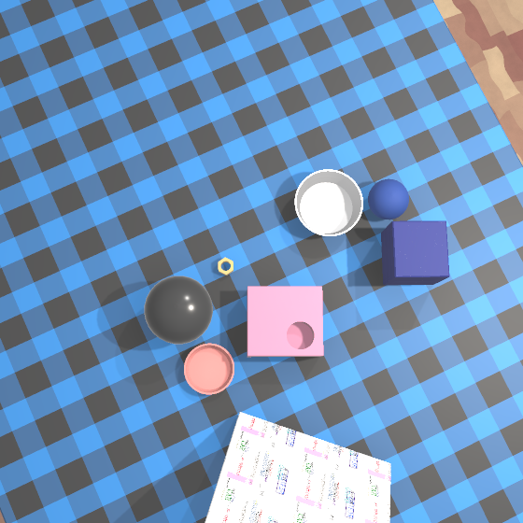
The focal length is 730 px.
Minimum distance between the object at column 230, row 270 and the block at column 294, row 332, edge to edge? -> 1.0 inches
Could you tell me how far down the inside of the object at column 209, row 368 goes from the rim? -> 0.3 inches
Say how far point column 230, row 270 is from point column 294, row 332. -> 3.7 inches
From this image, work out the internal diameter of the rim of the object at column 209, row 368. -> 1.9 inches
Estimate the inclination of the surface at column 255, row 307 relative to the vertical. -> 90 deg
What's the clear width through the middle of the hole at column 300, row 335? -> 1.1 inches
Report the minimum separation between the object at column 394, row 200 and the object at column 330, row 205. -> 0.3 inches
